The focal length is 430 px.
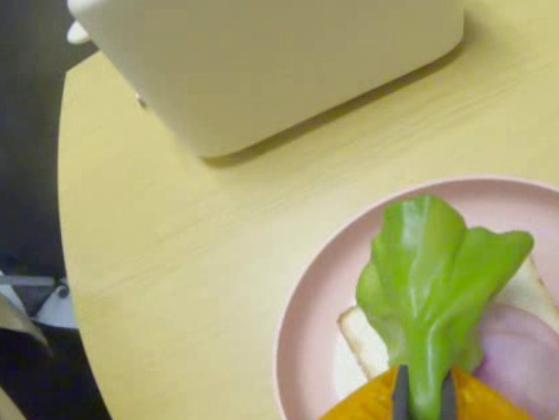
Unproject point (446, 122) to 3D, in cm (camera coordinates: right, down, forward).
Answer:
(10.6, -6.6, 26.1)

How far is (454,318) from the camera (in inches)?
5.04

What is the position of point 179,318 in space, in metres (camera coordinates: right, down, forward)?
(-0.067, 0.076, 0.265)

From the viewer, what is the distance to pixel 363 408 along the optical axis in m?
0.114

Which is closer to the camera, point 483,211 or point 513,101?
point 483,211

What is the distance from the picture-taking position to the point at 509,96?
0.255 meters

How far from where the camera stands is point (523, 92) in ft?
0.830

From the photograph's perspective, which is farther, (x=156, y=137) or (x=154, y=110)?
(x=156, y=137)

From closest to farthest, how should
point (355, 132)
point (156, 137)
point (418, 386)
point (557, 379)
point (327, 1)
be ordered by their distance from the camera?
point (418, 386), point (557, 379), point (327, 1), point (355, 132), point (156, 137)

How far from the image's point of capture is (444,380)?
0.393 ft

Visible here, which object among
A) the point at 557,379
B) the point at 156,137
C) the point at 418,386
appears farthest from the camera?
the point at 156,137

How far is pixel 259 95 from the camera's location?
24.6 cm

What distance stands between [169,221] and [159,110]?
0.305ft

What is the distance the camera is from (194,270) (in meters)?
0.276

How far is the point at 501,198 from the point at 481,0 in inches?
9.36

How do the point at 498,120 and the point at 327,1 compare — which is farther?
the point at 498,120

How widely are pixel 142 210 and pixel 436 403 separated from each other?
25.8cm

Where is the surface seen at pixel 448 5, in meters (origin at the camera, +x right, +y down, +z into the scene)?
(0.092, -0.144, 0.224)

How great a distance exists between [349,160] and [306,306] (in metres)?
0.114

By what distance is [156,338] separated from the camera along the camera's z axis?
26.6 cm

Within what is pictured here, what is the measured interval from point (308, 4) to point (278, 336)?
18.5 centimetres

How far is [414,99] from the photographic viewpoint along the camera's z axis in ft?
0.909

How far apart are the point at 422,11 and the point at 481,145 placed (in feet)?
0.339
